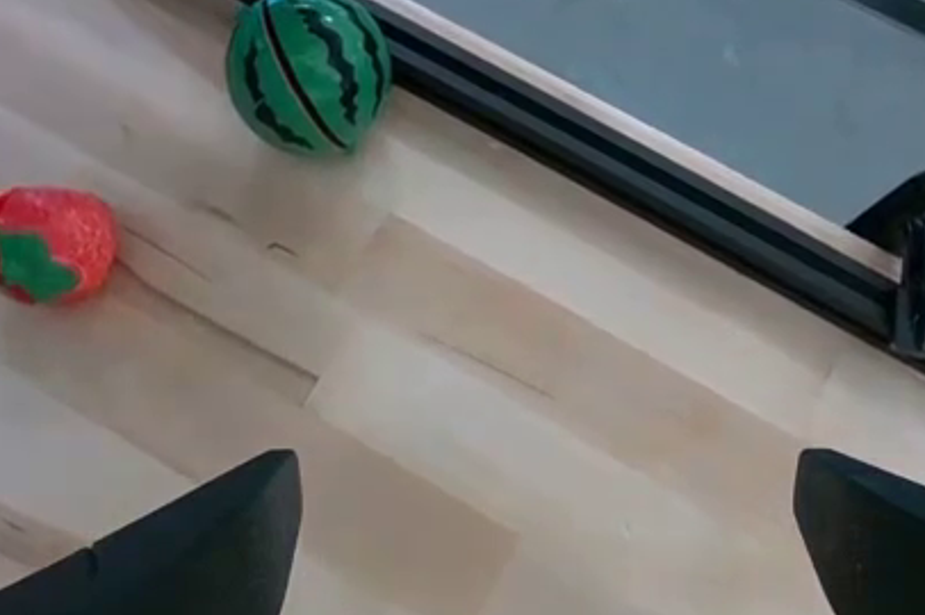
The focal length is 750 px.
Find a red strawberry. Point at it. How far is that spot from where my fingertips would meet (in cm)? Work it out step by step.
Where the fingertips would meet: at (574, 481), depth ≈ 10.9 cm
Red strawberry: at (39, 233), depth ≈ 25.7 cm
Ahead = object depth − fingertip depth = 25.7 − 10.9 = 14.8 cm
Right of the fingertips ≈ -17.2 cm
Down from the fingertips ≈ -6.1 cm
Total distance = √(ahead² + right² + down²) = √(14.8² + (-17.2)² + (-6.1)²) = 23.5 cm
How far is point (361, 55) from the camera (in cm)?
27.6
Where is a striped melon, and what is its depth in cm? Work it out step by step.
Pixel: (308, 60)
Opposite edges: (226, 69), (390, 69)
Apparent span = 390 − 226 = 164 px
True span ≈ 6.0 cm
Depth = focal length × true span ÷ apparent span = 750 × 6.0 ÷ 164 = 27.4 cm
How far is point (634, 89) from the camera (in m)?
1.351
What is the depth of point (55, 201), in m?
0.265
